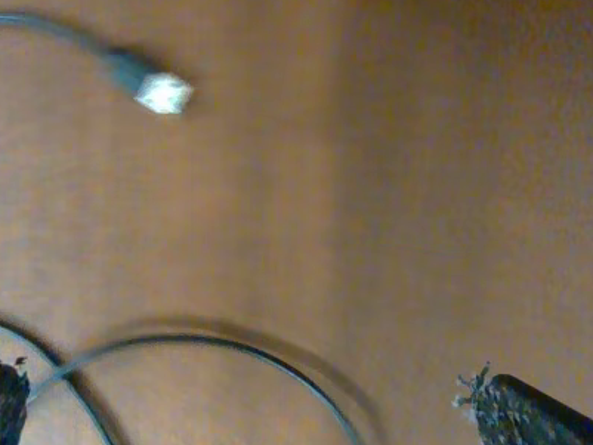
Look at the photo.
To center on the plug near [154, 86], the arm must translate left.
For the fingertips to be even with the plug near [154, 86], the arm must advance 13.7 cm.
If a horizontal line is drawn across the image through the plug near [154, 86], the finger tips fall below it.
